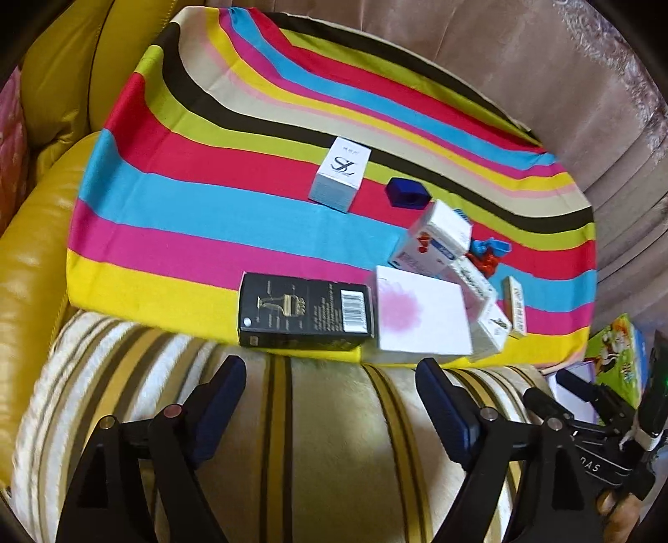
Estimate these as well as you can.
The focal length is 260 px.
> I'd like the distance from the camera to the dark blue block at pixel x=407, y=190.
~10.3 in
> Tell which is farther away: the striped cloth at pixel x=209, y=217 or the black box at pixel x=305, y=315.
the striped cloth
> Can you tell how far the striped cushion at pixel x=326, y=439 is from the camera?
~4.2 in
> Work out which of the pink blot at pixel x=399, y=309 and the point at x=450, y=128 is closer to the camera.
the pink blot at pixel x=399, y=309
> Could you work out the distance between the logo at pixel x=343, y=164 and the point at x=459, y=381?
~8.6 in
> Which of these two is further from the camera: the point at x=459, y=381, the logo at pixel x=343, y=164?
the logo at pixel x=343, y=164
